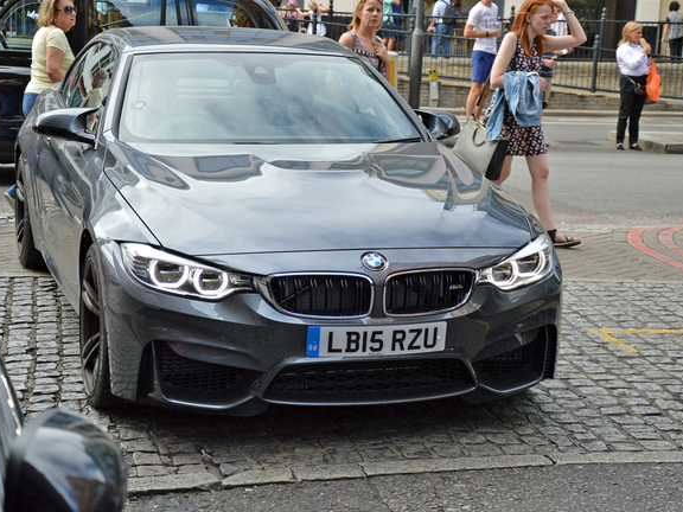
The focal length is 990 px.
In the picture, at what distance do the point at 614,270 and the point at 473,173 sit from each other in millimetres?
2791

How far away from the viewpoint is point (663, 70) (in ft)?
74.8

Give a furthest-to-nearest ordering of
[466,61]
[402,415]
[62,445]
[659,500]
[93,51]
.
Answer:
[466,61] → [93,51] → [402,415] → [659,500] → [62,445]

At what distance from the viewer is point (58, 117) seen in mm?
4651

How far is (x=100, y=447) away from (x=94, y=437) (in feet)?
0.05

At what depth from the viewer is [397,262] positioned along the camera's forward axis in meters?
3.52

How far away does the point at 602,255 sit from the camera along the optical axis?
7495mm

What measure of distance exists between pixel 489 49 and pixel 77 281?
1053 centimetres

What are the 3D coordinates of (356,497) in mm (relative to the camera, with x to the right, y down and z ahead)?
(49, 793, 3257)

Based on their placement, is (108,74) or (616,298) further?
(616,298)

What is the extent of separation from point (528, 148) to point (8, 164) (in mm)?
5899

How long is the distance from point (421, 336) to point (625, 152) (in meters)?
12.0

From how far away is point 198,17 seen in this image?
901 cm

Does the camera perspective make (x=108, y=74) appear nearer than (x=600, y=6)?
Yes

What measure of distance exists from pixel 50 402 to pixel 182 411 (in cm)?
55

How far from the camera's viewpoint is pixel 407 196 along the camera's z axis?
4.03m

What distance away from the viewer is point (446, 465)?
353 cm

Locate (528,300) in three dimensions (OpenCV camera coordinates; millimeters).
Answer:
(706, 168, 3760)

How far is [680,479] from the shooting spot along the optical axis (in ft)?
11.5

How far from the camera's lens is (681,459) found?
367 cm

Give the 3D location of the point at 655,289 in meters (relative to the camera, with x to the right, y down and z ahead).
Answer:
(2.03, 0.22, 6.45)

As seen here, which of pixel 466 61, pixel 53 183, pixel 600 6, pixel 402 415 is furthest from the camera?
pixel 600 6

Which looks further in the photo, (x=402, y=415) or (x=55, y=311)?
(x=55, y=311)
